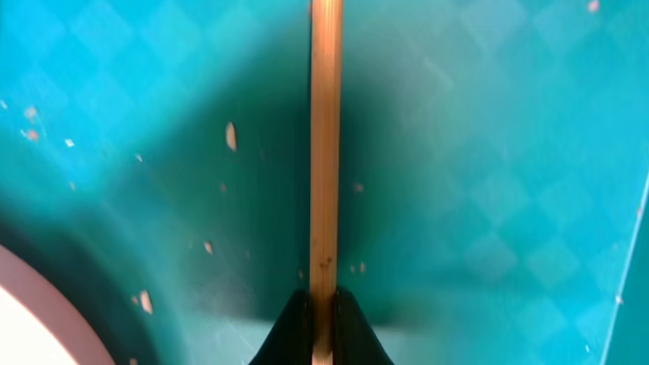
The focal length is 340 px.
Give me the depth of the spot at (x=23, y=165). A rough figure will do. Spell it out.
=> nine centimetres
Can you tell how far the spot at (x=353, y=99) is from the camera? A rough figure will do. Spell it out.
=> nine centimetres
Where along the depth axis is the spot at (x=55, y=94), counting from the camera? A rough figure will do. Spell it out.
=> nine centimetres
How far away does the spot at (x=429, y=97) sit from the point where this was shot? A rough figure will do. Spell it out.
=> nine centimetres
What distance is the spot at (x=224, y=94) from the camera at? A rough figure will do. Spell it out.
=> nine centimetres
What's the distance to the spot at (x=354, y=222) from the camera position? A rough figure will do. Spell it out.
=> nine centimetres
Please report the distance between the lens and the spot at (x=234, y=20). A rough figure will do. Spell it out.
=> eight centimetres
